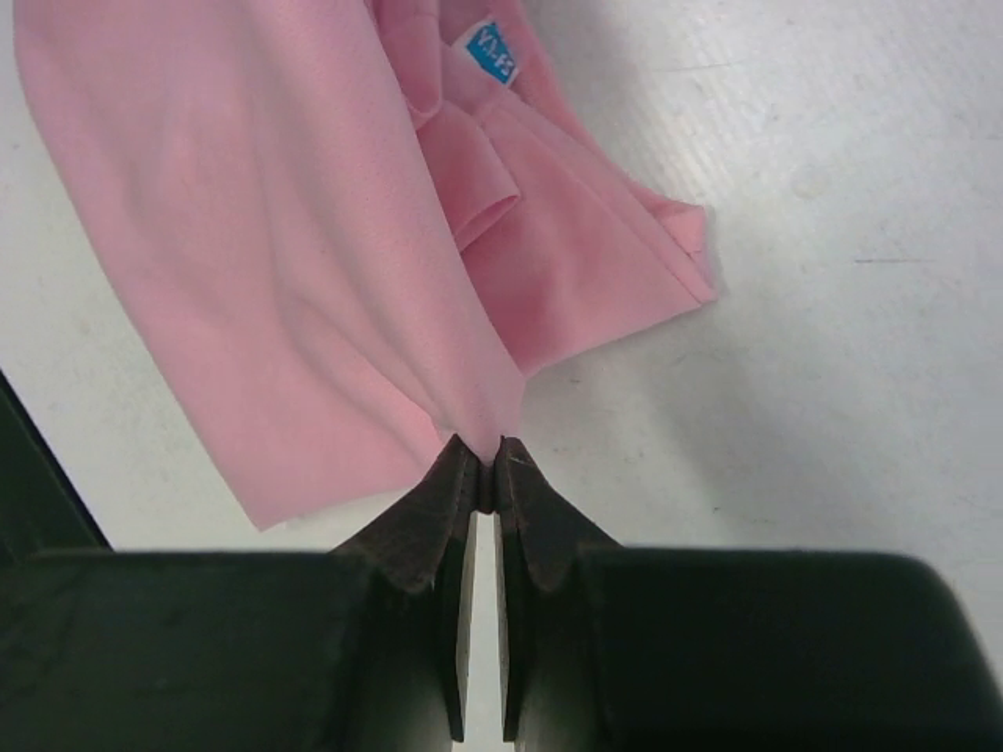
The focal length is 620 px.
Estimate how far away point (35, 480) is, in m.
0.337
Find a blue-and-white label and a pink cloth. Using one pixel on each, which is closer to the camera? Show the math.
Blue-and-white label: at (486, 46), depth ≈ 21.1 cm
Pink cloth: at (416, 274), depth ≈ 12.9 cm
Comparison: 12.9 < 21.1
Closer: pink cloth
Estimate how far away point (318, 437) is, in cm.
25.2
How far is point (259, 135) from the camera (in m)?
0.208
